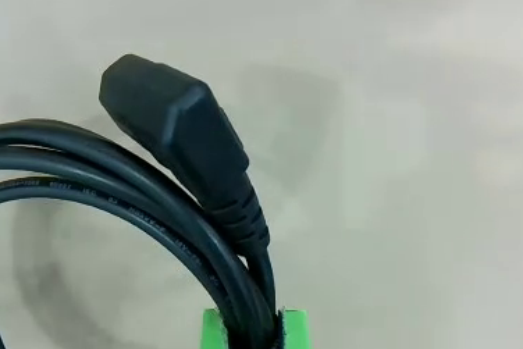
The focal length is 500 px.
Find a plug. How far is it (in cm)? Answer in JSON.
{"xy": [164, 109], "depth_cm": 9.7}
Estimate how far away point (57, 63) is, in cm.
20.6
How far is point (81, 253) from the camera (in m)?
0.235
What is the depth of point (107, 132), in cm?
21.7
